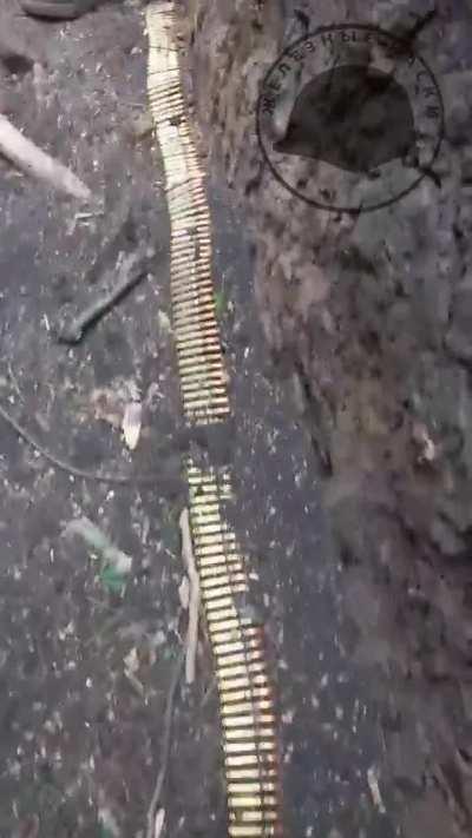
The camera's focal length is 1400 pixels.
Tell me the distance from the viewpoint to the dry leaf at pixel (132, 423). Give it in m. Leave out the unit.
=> 2.464
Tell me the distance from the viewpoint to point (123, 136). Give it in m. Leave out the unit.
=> 2.940
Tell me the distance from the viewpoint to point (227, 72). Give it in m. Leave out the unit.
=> 2.749
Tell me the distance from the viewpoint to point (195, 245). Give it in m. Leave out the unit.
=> 2.693
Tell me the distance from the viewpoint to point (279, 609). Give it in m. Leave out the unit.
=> 2.229
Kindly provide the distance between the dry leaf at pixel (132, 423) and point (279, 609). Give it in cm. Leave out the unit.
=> 45.2
